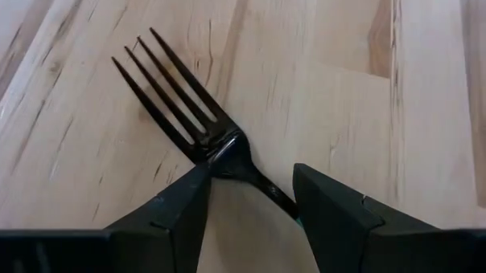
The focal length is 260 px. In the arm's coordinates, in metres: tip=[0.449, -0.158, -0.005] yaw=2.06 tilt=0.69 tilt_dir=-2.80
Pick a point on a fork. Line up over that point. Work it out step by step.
Fork: pixel (219, 148)
Going straight down, the gripper lands at: (255, 176)
Error right in the image ≈ -0.016 m
Error up in the image ≈ 0.011 m
Image right, in the arm's axes = (cos(yaw), sin(yaw)) = (cos(2.06), sin(2.06)) = (-0.470, 0.883)
Image up, in the arm's axes = (-sin(yaw), cos(yaw)) = (-0.883, -0.470)
Move = error right × image right + error up × image up = -0.016 × (-0.470, 0.883) + 0.011 × (-0.883, -0.470) = (-0.002, -0.019) m
Target = tip + move = (0.449, -0.158) + (-0.002, -0.019) = (0.447, -0.177) m
Distance to move = √((-0.002)² + (-0.019)²) = 0.019 m
Lined up before the move (within 0.02 m)? 0.019 < 0.02, so yes
